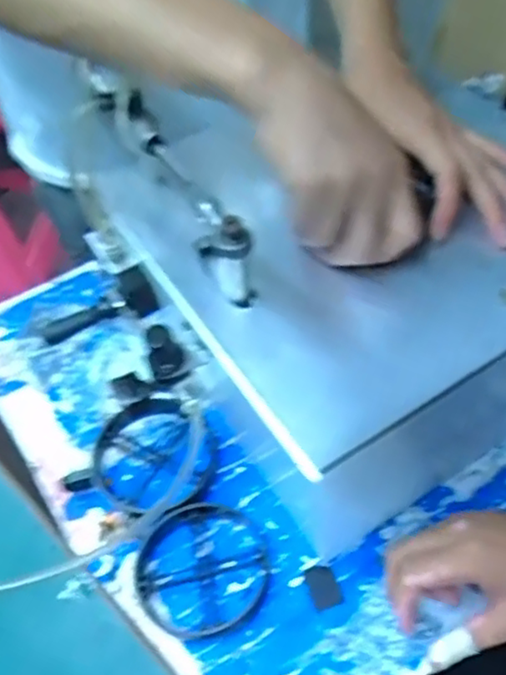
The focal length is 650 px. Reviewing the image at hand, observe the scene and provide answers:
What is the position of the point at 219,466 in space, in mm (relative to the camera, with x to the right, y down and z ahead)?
(-28, 109, 541)

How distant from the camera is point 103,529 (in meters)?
0.517

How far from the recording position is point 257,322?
1.371 ft

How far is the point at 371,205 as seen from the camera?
39.2cm

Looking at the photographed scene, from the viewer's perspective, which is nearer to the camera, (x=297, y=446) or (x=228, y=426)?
(x=297, y=446)

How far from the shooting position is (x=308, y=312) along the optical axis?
41.2 centimetres

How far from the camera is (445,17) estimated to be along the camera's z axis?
2.808 ft

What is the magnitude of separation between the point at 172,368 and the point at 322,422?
12.7 centimetres

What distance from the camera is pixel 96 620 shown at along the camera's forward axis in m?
0.458

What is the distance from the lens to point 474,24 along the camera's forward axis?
2.735 feet

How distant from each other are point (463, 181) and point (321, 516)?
268 millimetres

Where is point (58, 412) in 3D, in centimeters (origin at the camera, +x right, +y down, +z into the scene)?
(-17.3, 6.9, 59.8)

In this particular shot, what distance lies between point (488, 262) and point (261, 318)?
15.7cm

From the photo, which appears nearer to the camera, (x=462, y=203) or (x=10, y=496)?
(x=462, y=203)

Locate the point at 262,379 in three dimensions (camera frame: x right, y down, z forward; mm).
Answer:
(6, 26, 387)

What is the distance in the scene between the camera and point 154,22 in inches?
14.70

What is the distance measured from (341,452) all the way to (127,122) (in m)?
0.260

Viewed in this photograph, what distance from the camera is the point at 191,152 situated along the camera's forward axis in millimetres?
519

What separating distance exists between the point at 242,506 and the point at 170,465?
7.0cm

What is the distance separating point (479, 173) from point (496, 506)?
0.250 m

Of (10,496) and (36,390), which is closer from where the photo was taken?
(10,496)

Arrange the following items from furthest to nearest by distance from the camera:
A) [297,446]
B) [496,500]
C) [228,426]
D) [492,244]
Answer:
[228,426]
[496,500]
[492,244]
[297,446]

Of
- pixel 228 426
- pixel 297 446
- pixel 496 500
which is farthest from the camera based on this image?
pixel 228 426
